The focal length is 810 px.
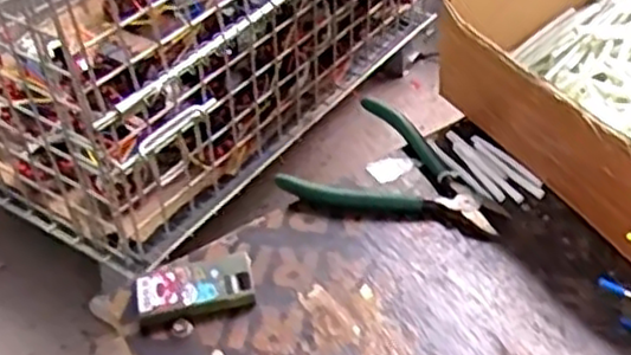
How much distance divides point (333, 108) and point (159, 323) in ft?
3.069

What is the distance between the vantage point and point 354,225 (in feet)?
1.754

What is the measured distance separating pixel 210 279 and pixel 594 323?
0.227 meters

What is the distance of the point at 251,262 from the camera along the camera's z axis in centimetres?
51.1

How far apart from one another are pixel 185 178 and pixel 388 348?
708 millimetres

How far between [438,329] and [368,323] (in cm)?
4.1

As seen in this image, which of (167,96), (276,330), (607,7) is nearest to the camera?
(276,330)

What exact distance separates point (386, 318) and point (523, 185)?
0.147 m

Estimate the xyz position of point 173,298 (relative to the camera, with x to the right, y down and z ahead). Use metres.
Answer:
(-0.080, 0.069, 0.487)

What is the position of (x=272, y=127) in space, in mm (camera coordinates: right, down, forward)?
(-64, -79, 1275)

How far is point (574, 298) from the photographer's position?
0.479 meters

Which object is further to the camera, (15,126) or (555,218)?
(15,126)

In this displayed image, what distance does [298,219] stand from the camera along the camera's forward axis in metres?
0.536

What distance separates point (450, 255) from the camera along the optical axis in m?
0.512

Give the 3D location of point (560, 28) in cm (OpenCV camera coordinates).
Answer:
(19.3, -11.7, 61.7)

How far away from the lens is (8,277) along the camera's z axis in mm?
1322

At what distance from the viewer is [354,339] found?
473mm

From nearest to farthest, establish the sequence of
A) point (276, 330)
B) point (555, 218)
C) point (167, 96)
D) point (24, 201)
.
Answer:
point (276, 330), point (555, 218), point (167, 96), point (24, 201)

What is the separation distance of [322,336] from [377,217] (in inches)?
3.88

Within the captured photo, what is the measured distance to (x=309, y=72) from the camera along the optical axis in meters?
1.285

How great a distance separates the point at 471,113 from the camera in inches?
23.66

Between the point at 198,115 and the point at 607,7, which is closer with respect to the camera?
the point at 607,7

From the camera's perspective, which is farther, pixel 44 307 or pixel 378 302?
pixel 44 307
